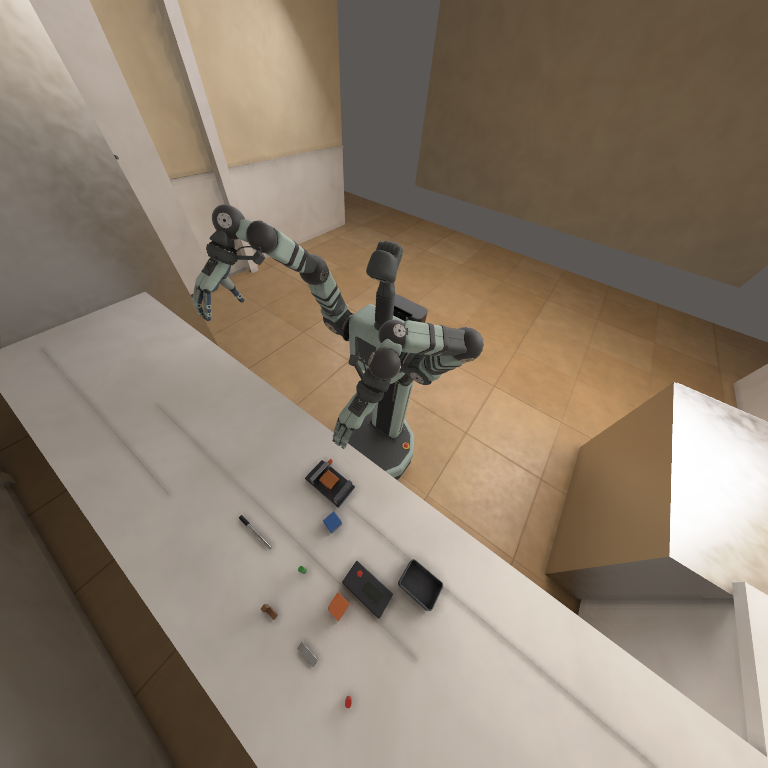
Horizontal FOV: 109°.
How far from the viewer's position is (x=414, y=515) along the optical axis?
37.18 inches

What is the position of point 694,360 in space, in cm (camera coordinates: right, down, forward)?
(341.9, -25.9, 298.9)

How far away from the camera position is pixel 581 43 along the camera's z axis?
3.67 meters

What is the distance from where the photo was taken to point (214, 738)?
116.7 centimetres

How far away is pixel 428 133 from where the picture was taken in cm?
530.6

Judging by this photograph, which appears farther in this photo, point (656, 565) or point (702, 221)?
point (702, 221)

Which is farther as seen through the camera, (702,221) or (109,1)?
(702,221)

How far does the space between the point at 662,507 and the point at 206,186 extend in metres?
4.16

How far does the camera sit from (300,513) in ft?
3.02

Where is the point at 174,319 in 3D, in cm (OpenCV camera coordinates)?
(-113.3, -34.9, 146.8)

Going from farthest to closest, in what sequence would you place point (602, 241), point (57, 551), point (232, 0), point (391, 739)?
point (602, 241)
point (232, 0)
point (57, 551)
point (391, 739)

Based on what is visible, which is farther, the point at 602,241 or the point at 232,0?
the point at 602,241

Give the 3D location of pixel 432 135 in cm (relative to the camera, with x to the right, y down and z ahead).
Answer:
(94.5, -484.1, 528.7)

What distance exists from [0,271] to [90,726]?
1.86 m

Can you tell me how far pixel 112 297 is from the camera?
1.54 m

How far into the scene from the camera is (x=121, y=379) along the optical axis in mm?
1203

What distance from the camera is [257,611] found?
758mm

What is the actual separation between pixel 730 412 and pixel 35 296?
3550 millimetres

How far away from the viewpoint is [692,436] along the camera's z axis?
1.32 m

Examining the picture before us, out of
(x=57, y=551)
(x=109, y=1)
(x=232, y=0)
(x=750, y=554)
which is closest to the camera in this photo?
(x=750, y=554)

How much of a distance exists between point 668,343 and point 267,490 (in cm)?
438.7

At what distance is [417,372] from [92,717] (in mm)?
1783

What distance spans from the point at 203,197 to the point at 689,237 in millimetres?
6640
